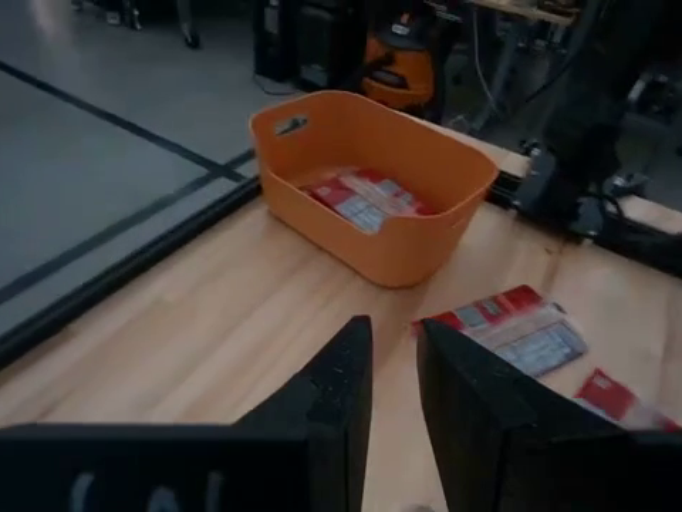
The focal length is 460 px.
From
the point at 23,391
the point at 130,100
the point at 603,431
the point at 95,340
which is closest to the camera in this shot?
the point at 603,431

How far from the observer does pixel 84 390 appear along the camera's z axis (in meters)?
0.404

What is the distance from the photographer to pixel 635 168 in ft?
8.625

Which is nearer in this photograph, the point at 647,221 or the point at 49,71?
the point at 647,221

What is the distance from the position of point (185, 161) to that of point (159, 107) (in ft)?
2.128

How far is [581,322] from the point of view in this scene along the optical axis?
1.697 feet

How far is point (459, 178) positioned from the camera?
0.576m

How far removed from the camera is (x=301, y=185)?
658 millimetres

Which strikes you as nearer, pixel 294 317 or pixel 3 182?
pixel 294 317

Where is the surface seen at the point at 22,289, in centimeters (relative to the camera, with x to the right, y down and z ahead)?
(-115.2, 12.1, 169.1)

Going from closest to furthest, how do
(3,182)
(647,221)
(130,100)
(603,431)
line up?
1. (603,431)
2. (647,221)
3. (3,182)
4. (130,100)

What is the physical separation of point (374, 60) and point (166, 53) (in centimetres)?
177.4

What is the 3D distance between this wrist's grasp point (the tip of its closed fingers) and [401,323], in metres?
0.390

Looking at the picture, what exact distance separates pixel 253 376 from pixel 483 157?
0.355 metres

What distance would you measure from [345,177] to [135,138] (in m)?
2.278

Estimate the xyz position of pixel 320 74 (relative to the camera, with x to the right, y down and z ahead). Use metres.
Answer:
(-0.141, -1.261, 3.215)

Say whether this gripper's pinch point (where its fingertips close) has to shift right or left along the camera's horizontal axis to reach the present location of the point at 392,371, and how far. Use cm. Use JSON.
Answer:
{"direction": "right", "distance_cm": 3.6}

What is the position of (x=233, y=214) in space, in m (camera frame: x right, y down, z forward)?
(-0.140, -0.055, 0.611)

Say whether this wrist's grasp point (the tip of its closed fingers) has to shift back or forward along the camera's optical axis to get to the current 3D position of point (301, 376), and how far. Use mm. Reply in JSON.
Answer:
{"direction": "back", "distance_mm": 35}

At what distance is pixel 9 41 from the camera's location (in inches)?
131.25

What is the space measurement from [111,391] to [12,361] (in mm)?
98

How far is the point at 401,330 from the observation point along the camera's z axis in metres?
0.485

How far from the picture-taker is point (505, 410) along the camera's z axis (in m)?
0.062

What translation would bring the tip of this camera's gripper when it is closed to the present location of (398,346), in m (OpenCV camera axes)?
(0.045, 0.073, 0.361)

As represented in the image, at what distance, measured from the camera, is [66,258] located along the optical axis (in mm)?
1828

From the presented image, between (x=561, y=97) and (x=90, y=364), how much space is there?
24.06 inches

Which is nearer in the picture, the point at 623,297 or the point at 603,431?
the point at 603,431
